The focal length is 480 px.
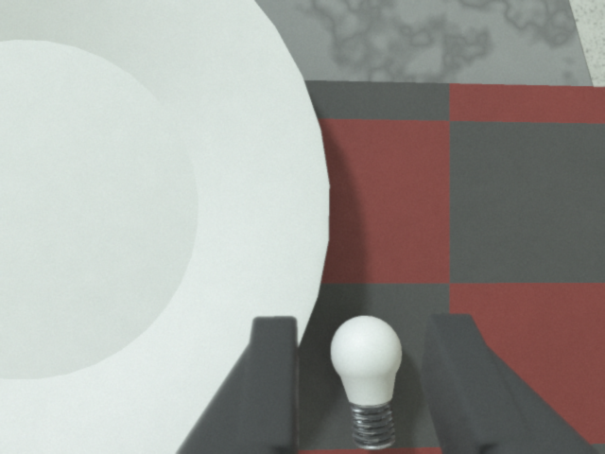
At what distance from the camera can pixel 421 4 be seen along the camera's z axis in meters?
0.170

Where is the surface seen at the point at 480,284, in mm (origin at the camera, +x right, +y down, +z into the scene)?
(62, 20, 168)

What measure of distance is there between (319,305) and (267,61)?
0.266ft

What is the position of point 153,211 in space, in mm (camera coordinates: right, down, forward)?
(-49, -5, 158)

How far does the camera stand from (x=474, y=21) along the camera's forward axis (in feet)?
0.563

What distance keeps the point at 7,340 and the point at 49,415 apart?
28mm

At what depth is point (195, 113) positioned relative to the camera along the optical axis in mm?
156

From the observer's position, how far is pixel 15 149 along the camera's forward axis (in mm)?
156

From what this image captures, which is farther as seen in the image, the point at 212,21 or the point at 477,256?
the point at 477,256

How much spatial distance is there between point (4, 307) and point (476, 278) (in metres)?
0.158

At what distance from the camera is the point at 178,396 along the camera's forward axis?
0.148 meters

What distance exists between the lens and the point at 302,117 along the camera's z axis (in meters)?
0.145

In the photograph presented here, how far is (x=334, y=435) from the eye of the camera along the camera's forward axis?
16.4 cm

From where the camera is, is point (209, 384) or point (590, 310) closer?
point (209, 384)

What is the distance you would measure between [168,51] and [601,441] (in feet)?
0.654

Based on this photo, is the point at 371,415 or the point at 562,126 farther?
the point at 562,126

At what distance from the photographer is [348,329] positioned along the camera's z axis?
0.149 metres
